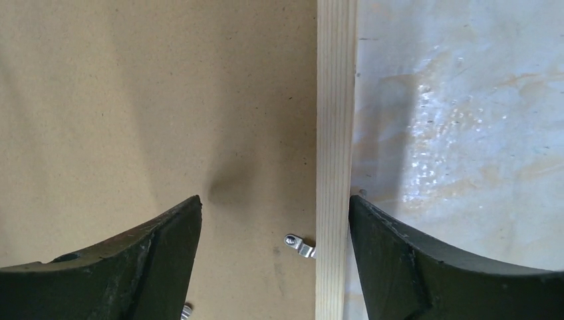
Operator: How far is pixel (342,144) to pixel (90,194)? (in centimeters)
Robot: 15.9
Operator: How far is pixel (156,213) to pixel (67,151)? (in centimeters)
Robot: 6.6
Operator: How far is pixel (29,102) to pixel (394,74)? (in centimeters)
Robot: 20.3
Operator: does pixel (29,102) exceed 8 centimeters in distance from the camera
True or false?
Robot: True.
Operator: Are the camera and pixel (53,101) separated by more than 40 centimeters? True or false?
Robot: False.
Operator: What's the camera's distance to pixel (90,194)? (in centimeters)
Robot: 18.0
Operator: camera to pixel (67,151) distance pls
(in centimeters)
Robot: 17.3
